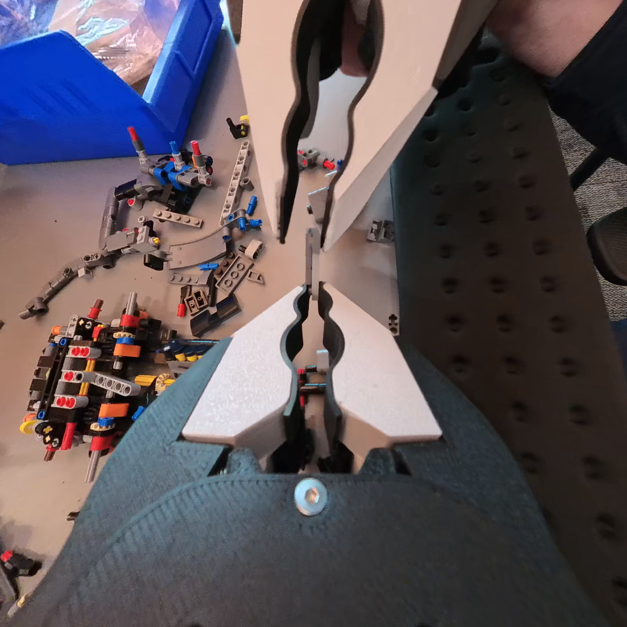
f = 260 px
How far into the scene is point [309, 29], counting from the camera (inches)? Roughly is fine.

3 in

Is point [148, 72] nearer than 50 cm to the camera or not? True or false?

true

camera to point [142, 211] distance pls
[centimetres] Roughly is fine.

25 cm

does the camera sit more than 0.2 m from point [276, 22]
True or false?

false

